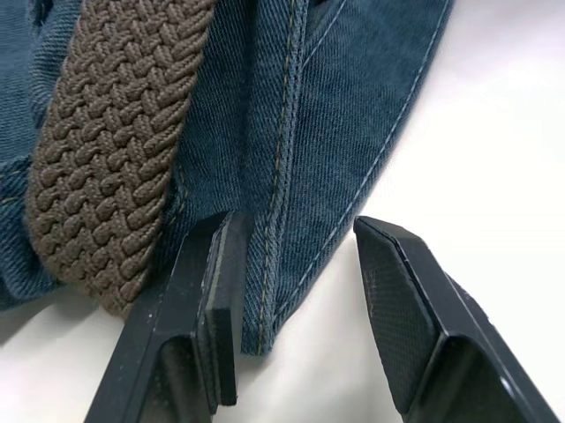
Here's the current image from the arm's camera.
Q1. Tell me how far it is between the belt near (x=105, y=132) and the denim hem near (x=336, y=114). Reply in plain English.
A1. Estimated: 6.8 centimeters.

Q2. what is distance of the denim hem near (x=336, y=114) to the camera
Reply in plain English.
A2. I'd say 11.0 centimeters.

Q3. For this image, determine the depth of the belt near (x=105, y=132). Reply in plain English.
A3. The depth is 7.0 centimeters.

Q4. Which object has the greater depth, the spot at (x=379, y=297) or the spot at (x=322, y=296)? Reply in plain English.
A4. The spot at (x=322, y=296), I'd say.

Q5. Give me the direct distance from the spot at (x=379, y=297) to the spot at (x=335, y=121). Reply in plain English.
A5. roughly 5.7 centimeters

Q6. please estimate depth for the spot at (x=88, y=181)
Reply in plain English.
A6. 7.0 centimeters.

